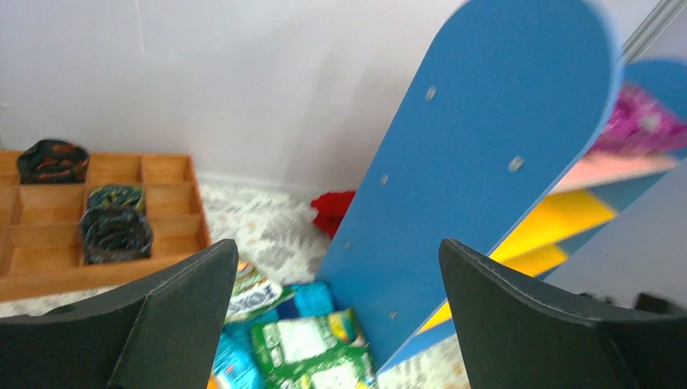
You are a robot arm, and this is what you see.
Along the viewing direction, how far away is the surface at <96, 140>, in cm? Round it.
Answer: 64 centimeters
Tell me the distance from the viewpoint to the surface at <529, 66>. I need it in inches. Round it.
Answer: 12 inches
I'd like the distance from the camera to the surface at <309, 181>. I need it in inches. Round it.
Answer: 33 inches
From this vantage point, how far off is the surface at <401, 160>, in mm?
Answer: 439 millimeters
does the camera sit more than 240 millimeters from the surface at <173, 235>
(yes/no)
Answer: yes
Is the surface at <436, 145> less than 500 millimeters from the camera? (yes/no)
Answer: yes
